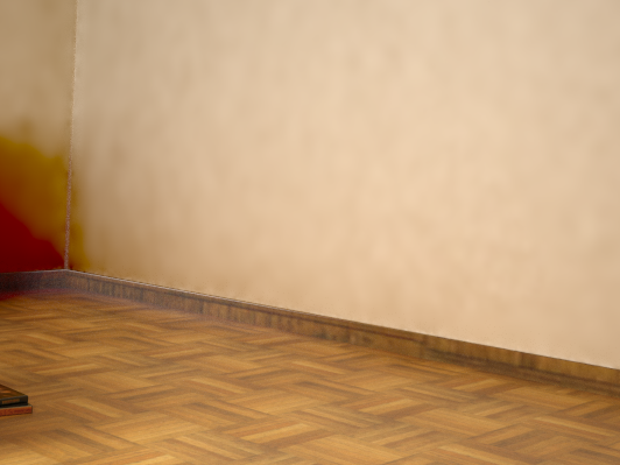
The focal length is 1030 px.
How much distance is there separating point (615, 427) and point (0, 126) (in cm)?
360

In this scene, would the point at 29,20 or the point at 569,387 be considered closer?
the point at 569,387

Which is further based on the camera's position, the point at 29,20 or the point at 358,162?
the point at 29,20

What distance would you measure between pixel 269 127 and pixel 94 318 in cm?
121

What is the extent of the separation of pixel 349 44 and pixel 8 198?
2.22 m

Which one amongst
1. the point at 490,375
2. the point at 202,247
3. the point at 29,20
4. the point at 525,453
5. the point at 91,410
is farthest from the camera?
the point at 29,20

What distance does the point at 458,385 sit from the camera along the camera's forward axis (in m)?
3.77

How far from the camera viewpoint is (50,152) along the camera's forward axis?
18.8 feet

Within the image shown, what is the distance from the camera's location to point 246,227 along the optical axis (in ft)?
16.1

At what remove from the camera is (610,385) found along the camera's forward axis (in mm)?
3713

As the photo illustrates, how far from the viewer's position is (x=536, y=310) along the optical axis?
12.8ft

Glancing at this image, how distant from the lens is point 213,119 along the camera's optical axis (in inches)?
198

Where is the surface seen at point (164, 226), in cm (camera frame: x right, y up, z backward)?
(-75, 3, -529)

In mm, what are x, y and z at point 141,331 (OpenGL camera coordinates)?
(-739, -431, -4533)

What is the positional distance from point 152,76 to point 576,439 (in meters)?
3.09

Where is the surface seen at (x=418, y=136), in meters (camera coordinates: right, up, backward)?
(0.44, 0.39, -4.22)

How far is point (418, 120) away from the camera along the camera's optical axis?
166 inches

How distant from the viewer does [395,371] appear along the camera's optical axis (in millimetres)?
3958

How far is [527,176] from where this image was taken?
3899 mm

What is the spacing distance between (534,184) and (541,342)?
58 centimetres

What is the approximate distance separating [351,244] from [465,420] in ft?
4.42

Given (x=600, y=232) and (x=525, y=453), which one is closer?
(x=525, y=453)

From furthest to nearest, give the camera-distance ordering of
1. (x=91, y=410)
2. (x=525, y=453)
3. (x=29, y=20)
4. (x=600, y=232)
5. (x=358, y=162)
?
(x=29, y=20), (x=358, y=162), (x=600, y=232), (x=91, y=410), (x=525, y=453)
